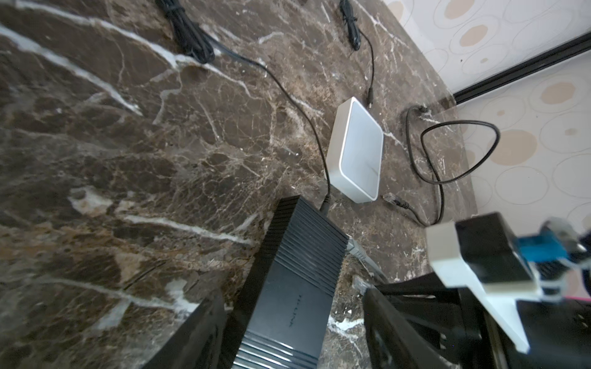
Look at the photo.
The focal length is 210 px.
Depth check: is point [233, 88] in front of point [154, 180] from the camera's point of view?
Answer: no
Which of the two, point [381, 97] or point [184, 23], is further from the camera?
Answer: point [381, 97]
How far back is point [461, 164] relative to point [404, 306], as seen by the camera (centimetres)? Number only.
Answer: 39.5
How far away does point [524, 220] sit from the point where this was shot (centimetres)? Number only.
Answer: 57.1
